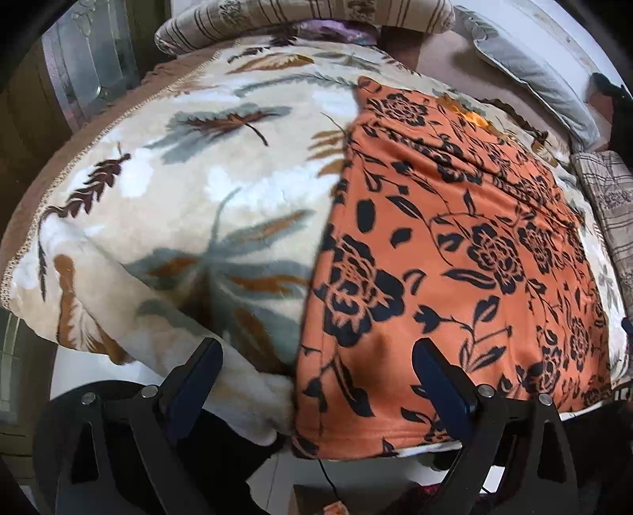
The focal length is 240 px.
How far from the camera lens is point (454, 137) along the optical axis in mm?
252

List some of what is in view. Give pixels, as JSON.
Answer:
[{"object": "grey pillow", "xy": [533, 75]}, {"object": "striped bolster", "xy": [300, 12]}]

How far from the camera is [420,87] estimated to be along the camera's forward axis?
379 mm

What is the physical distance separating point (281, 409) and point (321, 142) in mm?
223

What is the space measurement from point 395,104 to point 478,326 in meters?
0.288

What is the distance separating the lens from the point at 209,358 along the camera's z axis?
0.302 ft

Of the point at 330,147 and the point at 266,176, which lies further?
the point at 330,147

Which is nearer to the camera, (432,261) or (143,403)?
(143,403)

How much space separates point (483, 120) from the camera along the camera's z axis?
12.64 inches

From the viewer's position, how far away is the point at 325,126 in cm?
23.2

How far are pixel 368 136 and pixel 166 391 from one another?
244 millimetres

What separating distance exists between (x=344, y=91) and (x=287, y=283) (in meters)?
0.331

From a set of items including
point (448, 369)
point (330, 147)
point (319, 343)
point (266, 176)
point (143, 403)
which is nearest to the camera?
point (143, 403)

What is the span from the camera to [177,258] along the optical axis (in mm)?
144

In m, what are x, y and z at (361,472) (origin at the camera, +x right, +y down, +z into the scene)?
(0.102, 0.442, 0.399)

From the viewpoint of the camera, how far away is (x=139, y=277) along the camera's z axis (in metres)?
0.137

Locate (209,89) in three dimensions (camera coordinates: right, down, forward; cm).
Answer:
(-16.3, -28.2, 27.0)

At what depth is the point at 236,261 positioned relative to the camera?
145 millimetres
